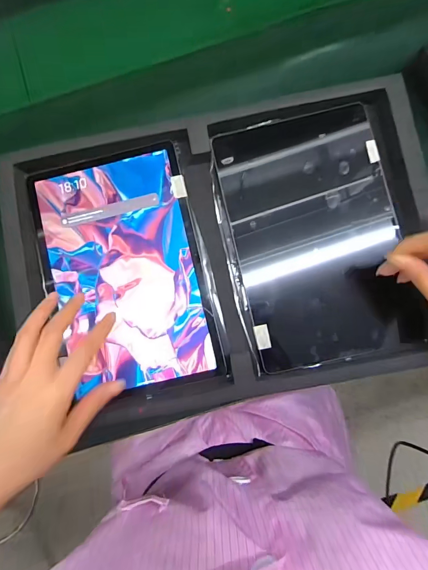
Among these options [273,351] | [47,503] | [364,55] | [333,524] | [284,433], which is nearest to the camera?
[333,524]

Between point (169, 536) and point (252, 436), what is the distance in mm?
209

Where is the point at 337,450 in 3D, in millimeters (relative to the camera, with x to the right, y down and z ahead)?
(175, 235, 493)

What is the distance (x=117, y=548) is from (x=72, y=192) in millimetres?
323

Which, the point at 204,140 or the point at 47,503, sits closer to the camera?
the point at 204,140

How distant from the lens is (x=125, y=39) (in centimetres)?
55.4

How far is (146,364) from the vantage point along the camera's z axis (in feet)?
1.163

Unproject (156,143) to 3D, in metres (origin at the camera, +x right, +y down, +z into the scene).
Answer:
(-0.062, -0.154, 0.376)

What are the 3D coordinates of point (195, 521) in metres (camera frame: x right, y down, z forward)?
(-0.013, 0.172, 0.252)

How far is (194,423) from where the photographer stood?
0.480 metres

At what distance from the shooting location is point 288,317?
0.352 meters

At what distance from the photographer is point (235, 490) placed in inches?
11.37

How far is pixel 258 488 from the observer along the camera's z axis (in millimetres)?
295

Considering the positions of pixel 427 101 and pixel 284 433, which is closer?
pixel 427 101

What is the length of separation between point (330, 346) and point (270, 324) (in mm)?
63

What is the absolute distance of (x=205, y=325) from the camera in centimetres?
35.4

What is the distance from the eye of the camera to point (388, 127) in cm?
35.6

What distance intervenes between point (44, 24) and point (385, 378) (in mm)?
1168

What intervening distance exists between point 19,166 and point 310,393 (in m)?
0.504

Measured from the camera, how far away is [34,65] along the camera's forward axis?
49.4cm

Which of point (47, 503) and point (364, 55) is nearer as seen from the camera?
point (364, 55)

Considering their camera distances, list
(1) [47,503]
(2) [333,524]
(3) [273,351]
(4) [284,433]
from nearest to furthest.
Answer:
(2) [333,524], (3) [273,351], (4) [284,433], (1) [47,503]

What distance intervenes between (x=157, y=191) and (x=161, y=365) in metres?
0.182
